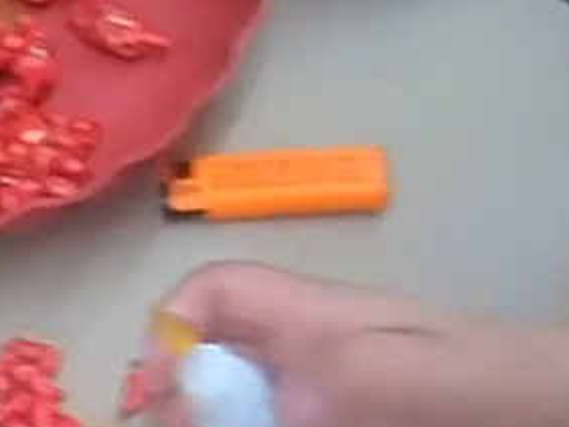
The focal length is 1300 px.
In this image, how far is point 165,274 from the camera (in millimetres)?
453

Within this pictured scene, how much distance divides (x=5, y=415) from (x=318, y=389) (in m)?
0.123

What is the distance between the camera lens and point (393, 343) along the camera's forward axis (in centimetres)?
34.7

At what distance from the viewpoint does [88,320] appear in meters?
0.442

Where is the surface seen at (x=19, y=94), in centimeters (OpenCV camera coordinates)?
(-9.7, -4.4, 47.2)

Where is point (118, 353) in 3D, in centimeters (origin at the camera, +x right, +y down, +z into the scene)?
(-5.7, 4.8, 43.9)

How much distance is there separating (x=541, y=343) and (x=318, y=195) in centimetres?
11.2

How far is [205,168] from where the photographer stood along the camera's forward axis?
0.463 m

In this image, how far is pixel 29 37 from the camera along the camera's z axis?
0.486 m

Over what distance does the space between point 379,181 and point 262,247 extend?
0.157 ft

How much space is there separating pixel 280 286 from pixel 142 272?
92 mm

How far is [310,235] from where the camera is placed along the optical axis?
467 mm

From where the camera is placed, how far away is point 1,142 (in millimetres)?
445

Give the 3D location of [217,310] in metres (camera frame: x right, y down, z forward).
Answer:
(-0.019, 0.028, 0.371)

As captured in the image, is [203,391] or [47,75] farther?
[47,75]

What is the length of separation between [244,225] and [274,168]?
0.076 ft

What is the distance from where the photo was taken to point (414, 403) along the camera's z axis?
0.346 metres

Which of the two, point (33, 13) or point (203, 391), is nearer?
point (203, 391)

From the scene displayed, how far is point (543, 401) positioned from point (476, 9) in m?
0.214

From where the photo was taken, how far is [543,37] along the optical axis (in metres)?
0.529
